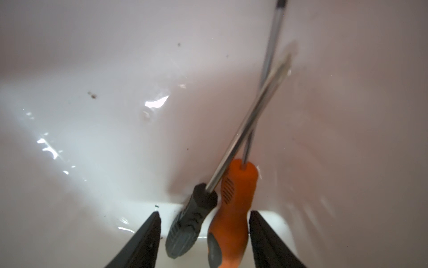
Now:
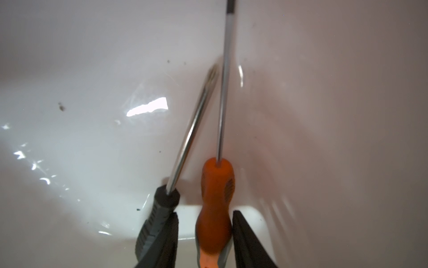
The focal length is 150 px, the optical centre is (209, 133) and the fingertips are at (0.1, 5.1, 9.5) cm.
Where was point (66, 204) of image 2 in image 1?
[84, 197]
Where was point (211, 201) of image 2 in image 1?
[235, 205]
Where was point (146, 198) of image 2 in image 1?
[165, 195]
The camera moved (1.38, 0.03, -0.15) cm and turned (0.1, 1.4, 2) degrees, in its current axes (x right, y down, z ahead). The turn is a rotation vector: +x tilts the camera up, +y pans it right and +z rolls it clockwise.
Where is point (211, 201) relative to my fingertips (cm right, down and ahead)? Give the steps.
Match in image 1: (235, 205)
Lens distortion: small
With the camera's turn undone = (235, 205) rotated by (-0.1, -1.4, -2) degrees = (234, 204)
Shift in x = 234 - 211 = 23 px
Pixels from centre = 234 - 209 = 25 px
Depth = (focal length * move right - pixels from centre * move ahead) / shift = (150 * 1.38 - 25 * (-0.15)) / 23 = (207 - (-3.75)) / 23 = 210.75 / 23 = 9.2 cm
Right of the camera: about 0.2 cm
Down from the camera: about 3.9 cm
From the fingertips = (right, down, depth) - fingertips = (0.2, 3.9, 9.2) - (0.1, 5.1, 9.5) = (0.1, -1.2, -0.3) cm
Would the fingertips close on that exact spot? maybe
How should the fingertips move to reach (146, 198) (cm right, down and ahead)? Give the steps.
Match in image 1: (165, 195)
Lens distortion: small
With the camera's turn undone = (165, 195) rotated by (-0.1, -1.4, -2) degrees = (163, 197)
Shift in x = 163 - 146 = 17 px
Pixels from centre = 163 - 209 = -46 px
Depth = (focal length * move right - pixels from centre * move ahead) / shift = (150 * 1.38 - (-46) * (-0.15)) / 17 = (207 - 6.9) / 17 = 200.1 / 17 = 11.8 cm
Right of the camera: about -4.9 cm
Down from the camera: about 4.7 cm
From the fingertips = (right, down, depth) - fingertips = (-4.9, 4.7, 11.8) - (0.1, 5.1, 9.5) = (-5.0, -0.4, 2.3) cm
Would the fingertips close on that exact spot? no
